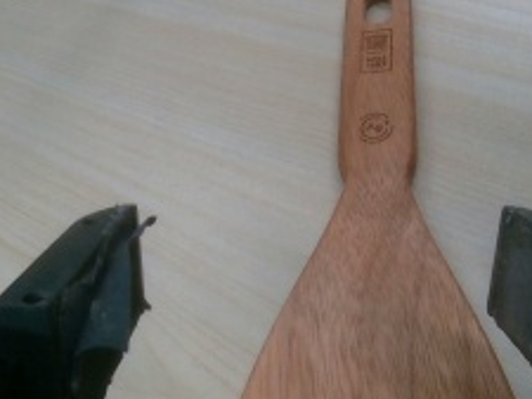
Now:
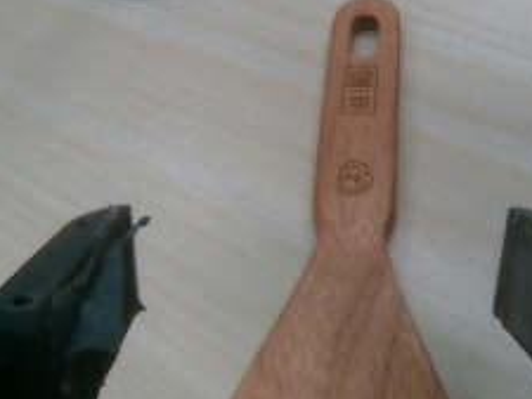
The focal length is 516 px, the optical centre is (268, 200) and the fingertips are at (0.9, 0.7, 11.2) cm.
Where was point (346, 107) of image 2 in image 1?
[364, 67]
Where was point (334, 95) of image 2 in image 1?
[352, 57]
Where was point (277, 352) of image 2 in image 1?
[312, 287]
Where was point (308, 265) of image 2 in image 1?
[336, 208]
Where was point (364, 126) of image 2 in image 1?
[382, 82]
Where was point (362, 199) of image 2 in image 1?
[384, 145]
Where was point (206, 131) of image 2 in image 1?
[233, 101]
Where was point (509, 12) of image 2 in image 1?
out of view
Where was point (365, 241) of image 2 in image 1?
[389, 182]
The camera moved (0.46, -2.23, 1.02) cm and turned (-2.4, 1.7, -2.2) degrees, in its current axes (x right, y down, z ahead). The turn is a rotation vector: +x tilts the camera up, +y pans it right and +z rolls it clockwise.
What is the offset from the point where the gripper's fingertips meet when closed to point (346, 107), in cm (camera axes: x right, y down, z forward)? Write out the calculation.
Same point in image 1: (364, 67)
Lens distortion: small
Corrected for the turn = (364, 67) rotated by (2.4, -1.7, 2.2) degrees = (355, 48)
Parallax in y = 48 - 107 = -59 px
Pixels from centre = 48 - 200 = -152 px
Depth = (focal length · move down - pixels from centre · move ahead) / parallax = (516 · (-2.23) - (-152) · 1.02) / (-59) = (-1150.68 - (-155.04)) / (-59) = -995.64 / (-59) = 16.9 cm
Right of the camera = (x - centre x) · depth / focal length = (346 - 268) · 16.9 / 516 = 2.6 cm
Down from the camera = (y - centre y) · depth / focal length = (107 - 200) · 16.9 / 516 = -3.0 cm
Offset = (right, down, depth) - fingertips = (2.6, -3.0, 16.9) - (0.9, 0.7, 11.2) = (1.7, -3.7, 5.7) cm
If I closed now, would that point be between the fingertips? no
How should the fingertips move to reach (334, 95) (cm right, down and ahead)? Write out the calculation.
Same point in image 1: (352, 57)
Lens distortion: small
Corrected for the turn = (352, 57) rotated by (2.4, -1.7, 2.2) degrees = (343, 37)
Parallax in y = 37 - 95 = -58 px
Pixels from centre = 37 - 200 = -163 px
Depth = (focal length · move down - pixels from centre · move ahead) / parallax = (516 · (-2.23) - (-163) · 1.02) / (-58) = (-1150.68 - (-166.26)) / (-58) = -984.42 / (-58) = 17.0 cm
Right of the camera = (x - centre x) · depth / focal length = (334 - 268) · 17.0 / 516 = 2.2 cm
Down from the camera = (y - centre y) · depth / focal length = (95 - 200) · 17.0 / 516 = -3.5 cm
Offset = (right, down, depth) - fingertips = (2.2, -3.5, 17.0) - (0.9, 0.7, 11.2) = (1.3, -4.2, 5.8) cm
If I closed now, would that point be between the fingertips? no
